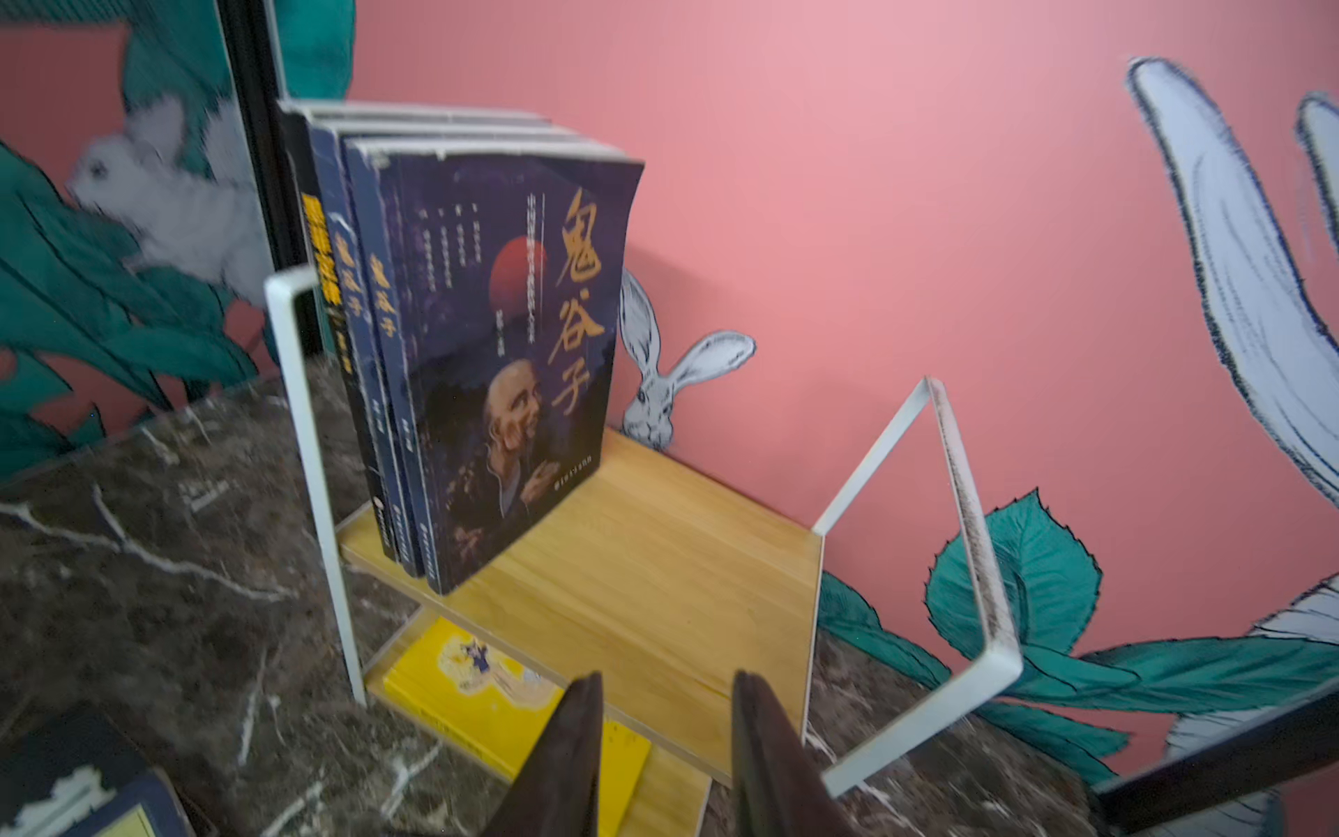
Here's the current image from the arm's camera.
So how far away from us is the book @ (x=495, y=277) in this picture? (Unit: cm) 21.5 centimetres or so.
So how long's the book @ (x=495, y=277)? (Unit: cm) 20.8 centimetres.
